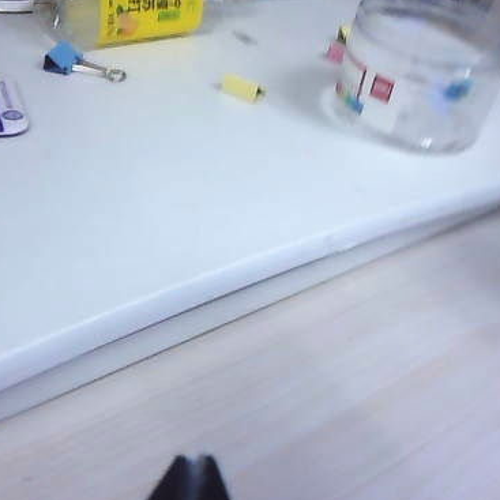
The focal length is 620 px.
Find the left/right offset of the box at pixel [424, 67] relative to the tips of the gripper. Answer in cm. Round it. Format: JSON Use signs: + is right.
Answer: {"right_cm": 10}
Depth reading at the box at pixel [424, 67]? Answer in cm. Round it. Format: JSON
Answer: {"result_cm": 36}
